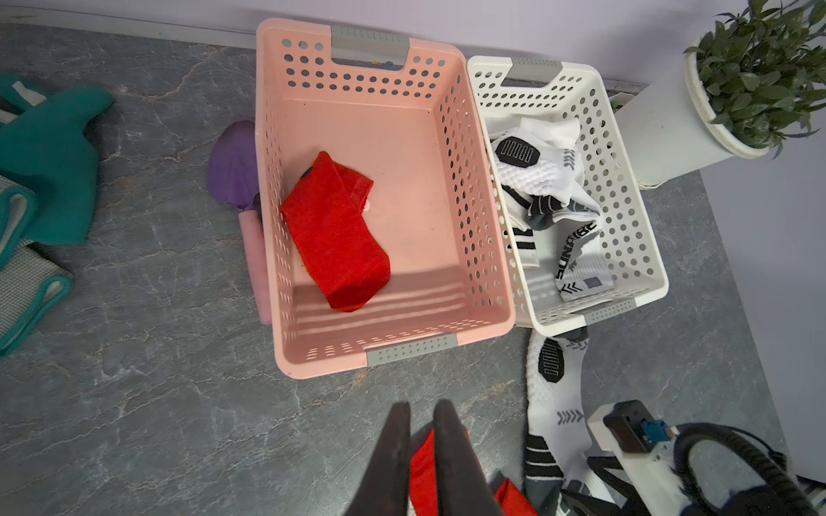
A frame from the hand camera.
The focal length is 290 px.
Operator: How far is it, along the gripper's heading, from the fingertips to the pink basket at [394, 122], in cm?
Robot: 34 centimetres forward.
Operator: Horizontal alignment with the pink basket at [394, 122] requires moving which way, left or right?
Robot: left
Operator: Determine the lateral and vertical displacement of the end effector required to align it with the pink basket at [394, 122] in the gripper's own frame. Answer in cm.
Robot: The gripper should go 3 centimetres left and 6 centimetres up.
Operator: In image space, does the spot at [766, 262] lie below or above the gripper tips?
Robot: The spot at [766, 262] appears above the gripper tips in the picture.
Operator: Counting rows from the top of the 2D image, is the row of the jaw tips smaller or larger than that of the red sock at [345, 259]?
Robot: The row number is larger for the jaw tips.
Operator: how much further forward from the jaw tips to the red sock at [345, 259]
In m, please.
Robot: Something like 0.20 metres.
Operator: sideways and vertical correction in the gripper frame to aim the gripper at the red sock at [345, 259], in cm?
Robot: To center the red sock at [345, 259] on the tool axis, the gripper moves 7 centimetres left and 5 centimetres down.
